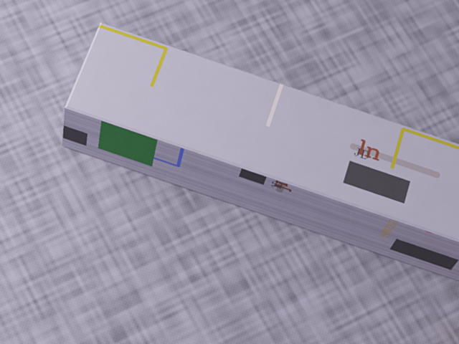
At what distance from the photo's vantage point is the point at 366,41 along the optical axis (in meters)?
0.658

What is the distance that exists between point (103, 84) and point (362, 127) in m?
0.112

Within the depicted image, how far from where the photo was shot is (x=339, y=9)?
26.13 inches

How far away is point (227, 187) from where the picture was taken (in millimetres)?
598

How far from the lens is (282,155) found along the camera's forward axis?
0.583 metres

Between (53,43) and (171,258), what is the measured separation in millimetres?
118

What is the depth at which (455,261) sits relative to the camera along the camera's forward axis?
1.952ft

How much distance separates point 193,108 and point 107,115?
3.6 cm

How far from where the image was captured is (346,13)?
66.3 cm

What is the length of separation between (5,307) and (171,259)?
0.074 metres

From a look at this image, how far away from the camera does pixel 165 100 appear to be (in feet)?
1.924

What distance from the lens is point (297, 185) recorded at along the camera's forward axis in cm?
57.8

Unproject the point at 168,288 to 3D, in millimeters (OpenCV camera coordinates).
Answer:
(-26, 50, 590)

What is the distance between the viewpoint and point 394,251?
60.4 cm

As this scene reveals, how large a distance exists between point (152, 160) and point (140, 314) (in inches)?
2.64

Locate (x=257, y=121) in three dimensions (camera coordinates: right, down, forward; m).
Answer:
(0.012, -0.022, 0.588)

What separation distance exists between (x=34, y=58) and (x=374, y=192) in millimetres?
168

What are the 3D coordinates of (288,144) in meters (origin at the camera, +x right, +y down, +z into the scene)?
(0.025, -0.012, 0.586)
